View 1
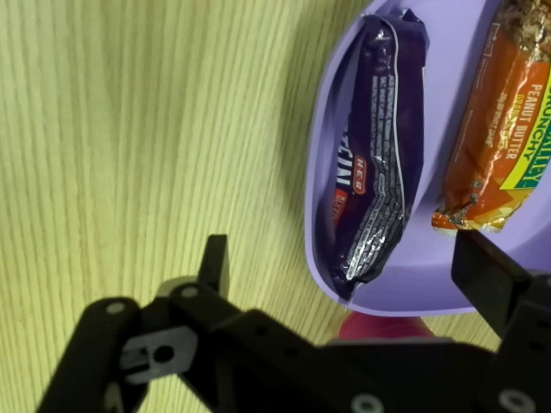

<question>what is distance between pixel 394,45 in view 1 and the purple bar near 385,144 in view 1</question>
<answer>approx 3.9 cm</answer>
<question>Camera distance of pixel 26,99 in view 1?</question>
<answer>Approximately 18.3 cm.</answer>
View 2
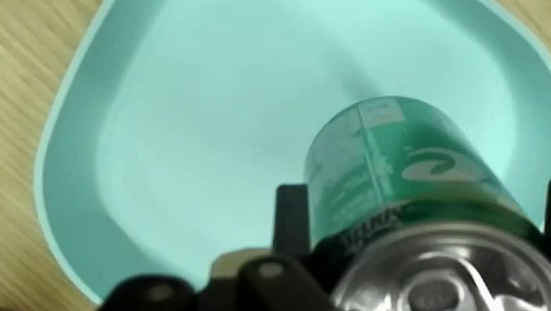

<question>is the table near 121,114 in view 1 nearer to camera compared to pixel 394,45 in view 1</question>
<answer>no</answer>
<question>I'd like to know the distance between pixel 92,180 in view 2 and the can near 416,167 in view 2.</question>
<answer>That's roughly 18.4 cm.</answer>
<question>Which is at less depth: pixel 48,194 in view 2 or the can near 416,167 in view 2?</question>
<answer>It looks like the can near 416,167 in view 2 is nearer.</answer>
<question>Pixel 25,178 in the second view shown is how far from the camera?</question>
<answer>I'd say 31.2 cm.</answer>
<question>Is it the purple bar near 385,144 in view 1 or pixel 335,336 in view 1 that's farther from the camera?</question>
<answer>Pixel 335,336 in view 1 is the farther one.</answer>
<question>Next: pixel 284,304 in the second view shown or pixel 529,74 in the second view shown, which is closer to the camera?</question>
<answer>Looks like pixel 284,304 in the second view shown.</answer>
